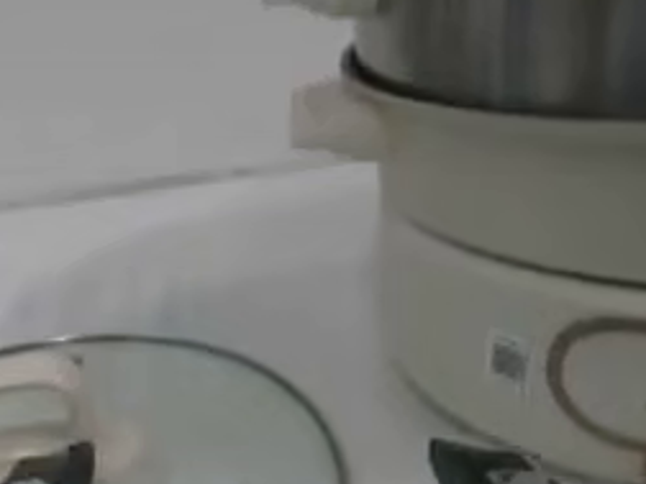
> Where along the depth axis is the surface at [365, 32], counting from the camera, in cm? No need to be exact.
~35 cm.
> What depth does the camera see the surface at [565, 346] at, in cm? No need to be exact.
~30 cm.
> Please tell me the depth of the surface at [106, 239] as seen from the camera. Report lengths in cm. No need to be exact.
~61 cm.
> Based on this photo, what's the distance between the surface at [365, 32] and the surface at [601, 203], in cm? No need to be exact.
~12 cm.
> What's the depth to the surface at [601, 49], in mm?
~256 mm.
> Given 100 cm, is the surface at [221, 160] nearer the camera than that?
Yes.
